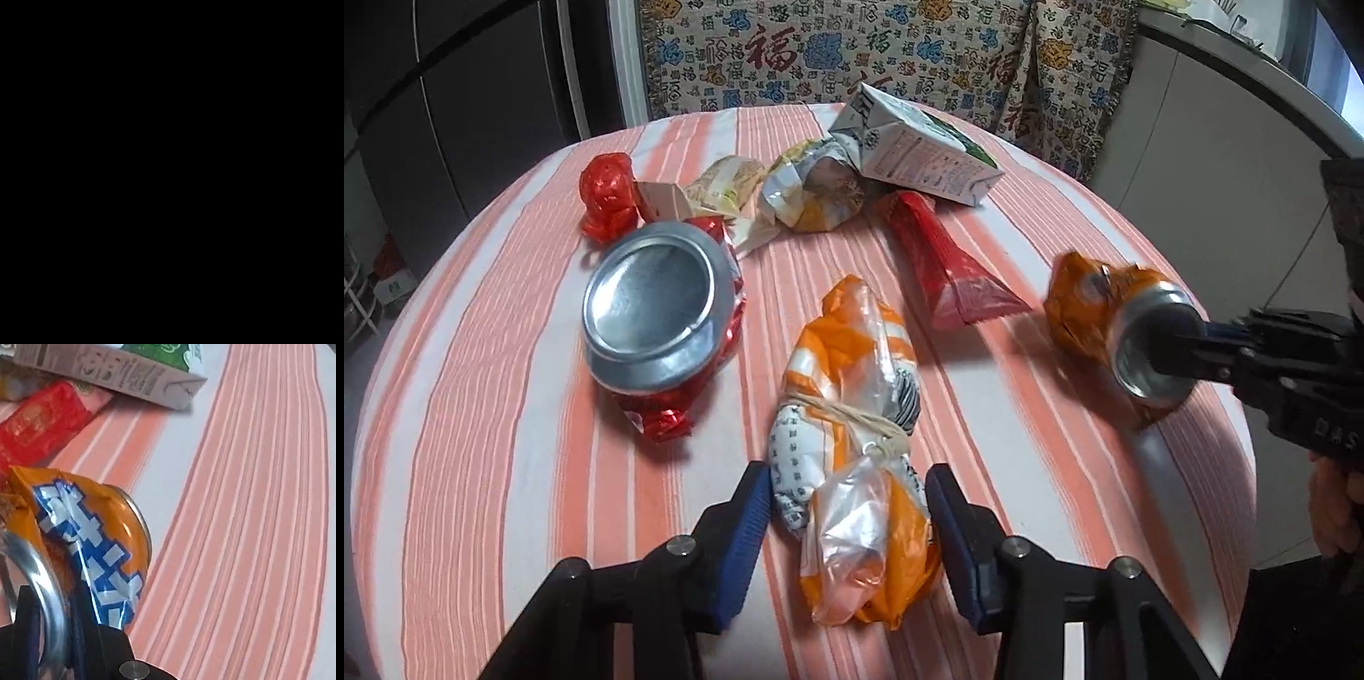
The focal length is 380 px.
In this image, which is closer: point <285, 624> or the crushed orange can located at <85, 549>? the crushed orange can located at <85, 549>
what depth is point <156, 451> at 227 millimetres
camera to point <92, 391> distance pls 223 millimetres
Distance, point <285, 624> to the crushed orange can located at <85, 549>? 103 millimetres
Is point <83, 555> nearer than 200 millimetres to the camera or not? yes
